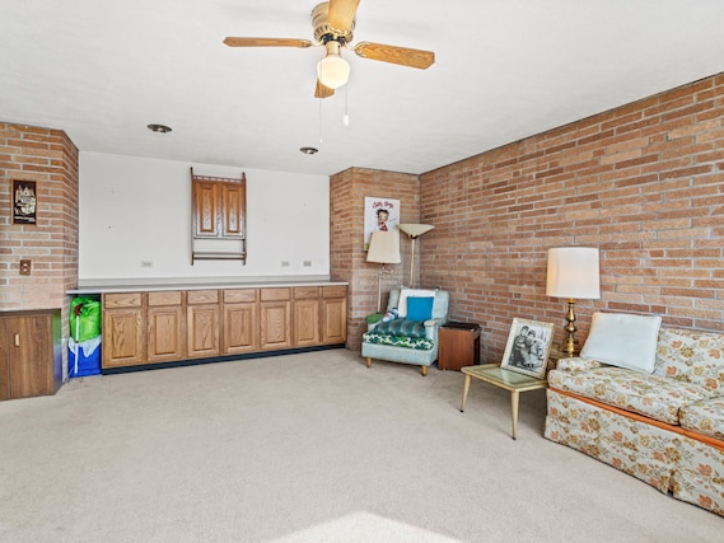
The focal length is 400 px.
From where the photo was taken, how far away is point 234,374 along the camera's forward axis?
4.19 metres

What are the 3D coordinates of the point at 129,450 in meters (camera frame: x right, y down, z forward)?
(-1.49, 1.15, 2.48)

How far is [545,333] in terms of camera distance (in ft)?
10.6

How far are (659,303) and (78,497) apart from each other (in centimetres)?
389

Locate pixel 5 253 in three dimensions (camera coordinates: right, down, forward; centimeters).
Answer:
(-321, -16, 345)

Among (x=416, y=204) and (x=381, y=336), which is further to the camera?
(x=416, y=204)

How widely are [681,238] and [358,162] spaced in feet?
10.8

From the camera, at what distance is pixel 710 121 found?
273 centimetres

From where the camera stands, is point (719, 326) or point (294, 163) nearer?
point (719, 326)

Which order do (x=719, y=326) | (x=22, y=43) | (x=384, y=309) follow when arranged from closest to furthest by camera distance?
(x=22, y=43)
(x=719, y=326)
(x=384, y=309)

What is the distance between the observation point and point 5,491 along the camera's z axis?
6.61ft

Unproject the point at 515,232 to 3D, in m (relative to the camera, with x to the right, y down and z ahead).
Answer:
(1.59, -0.41, 4.16)

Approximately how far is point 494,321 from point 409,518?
9.36 ft

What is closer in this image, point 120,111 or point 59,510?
point 59,510

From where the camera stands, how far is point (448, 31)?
7.13 ft

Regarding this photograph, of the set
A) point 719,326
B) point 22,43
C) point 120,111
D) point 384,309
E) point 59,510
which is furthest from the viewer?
point 384,309

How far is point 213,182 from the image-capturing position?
16.1ft

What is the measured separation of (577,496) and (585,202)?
2.38 meters

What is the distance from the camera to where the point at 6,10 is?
1.92m

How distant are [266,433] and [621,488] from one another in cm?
216

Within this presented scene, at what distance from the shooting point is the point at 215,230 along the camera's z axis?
16.2 ft

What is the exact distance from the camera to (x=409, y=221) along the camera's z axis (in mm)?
5585

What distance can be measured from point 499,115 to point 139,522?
369 cm
